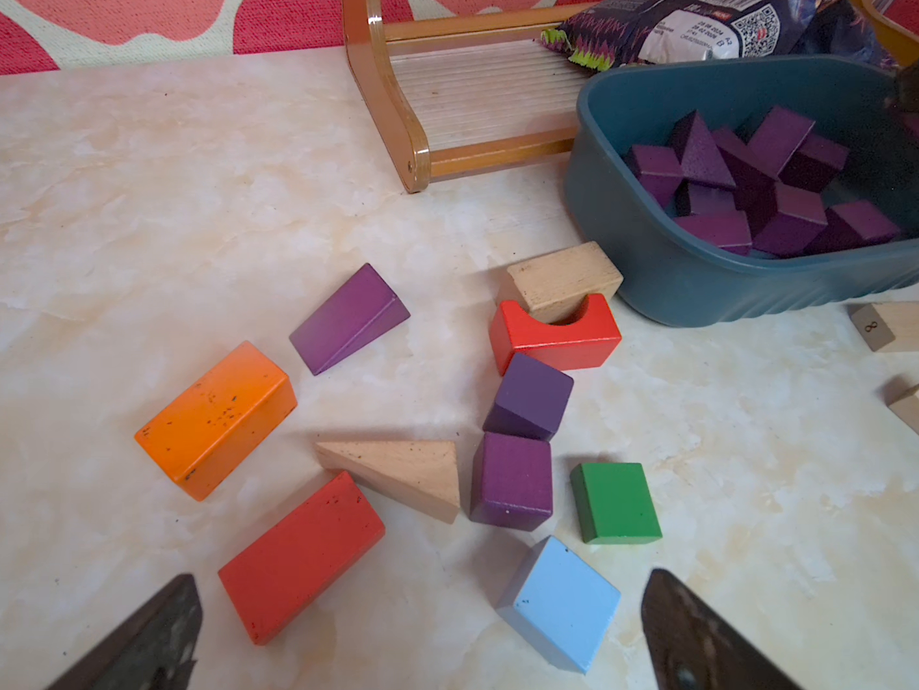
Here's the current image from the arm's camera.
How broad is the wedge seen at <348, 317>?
Approx. 1.2 inches
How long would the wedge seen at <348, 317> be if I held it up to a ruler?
Approx. 2.3 inches
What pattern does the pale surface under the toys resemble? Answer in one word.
Marble
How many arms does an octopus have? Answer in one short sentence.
An octopus has eight arms.
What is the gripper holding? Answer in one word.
Nothing
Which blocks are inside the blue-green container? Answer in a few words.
A pile of purple blocks
